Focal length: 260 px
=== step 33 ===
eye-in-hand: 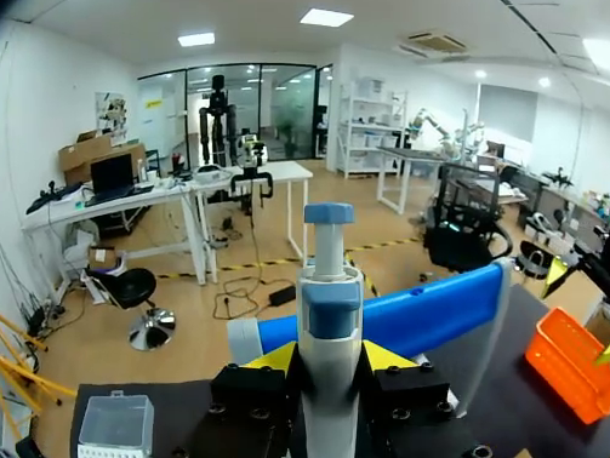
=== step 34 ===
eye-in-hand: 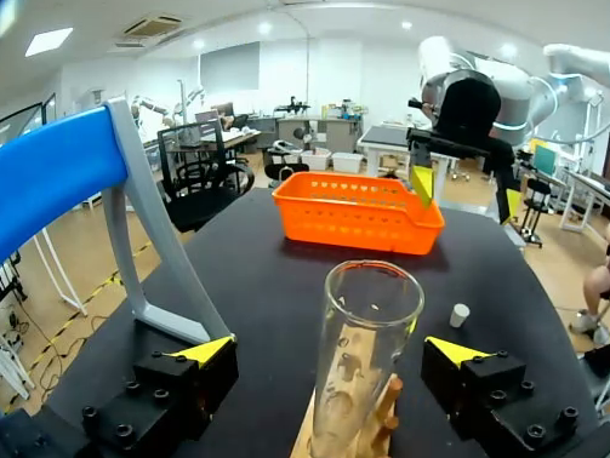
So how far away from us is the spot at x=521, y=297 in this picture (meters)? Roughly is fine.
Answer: 0.3m or so.
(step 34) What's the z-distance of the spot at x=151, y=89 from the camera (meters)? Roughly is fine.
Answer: Close to 4.0m.
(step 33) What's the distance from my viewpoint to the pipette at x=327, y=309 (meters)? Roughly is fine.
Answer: About 0.1m from the camera.
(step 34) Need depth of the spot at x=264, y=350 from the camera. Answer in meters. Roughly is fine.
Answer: Close to 0.3m.
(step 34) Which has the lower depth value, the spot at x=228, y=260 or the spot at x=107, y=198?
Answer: That's the spot at x=107, y=198.
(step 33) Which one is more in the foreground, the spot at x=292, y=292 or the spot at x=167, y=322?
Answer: I'd say the spot at x=167, y=322.
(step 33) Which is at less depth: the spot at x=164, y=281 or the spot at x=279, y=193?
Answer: Going with the spot at x=164, y=281.
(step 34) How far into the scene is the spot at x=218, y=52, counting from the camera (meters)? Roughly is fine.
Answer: 4.7m.
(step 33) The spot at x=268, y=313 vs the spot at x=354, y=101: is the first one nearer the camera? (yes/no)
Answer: yes
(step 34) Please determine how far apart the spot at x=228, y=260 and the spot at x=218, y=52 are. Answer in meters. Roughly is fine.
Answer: About 6.3m apart.
